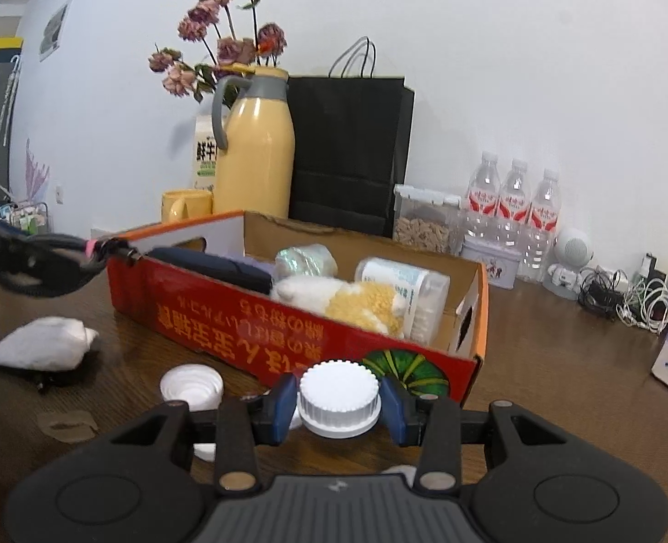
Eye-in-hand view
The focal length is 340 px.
Query: Roughly how far is the white lid at (192, 385) from the white ribbed cap at (339, 394) in the actual scene? Roughly is fine.
Result: 11 cm
Query: If I'm looking through this camera, how far away is the white lid at (192, 385)? Roughly is fine.
Result: 19 cm
Query: Tell me the distance from the viewpoint to the plush toy at (339, 300). Roughly is fine.
Result: 26 cm
Query: Find the depth of the yellow thermos at (254, 154). Roughly is fine.
Result: 52 cm
Query: What's the length of the vector from the dark pouch at (215, 263) to the surface at (187, 162)? Roughly is fine.
Result: 74 cm
Query: Distance of the white container at (407, 286) from the lens? Roughly is fine.
Result: 29 cm
Query: What distance is the surface at (120, 306) from the camera at? Roughly is fine.
Result: 28 cm
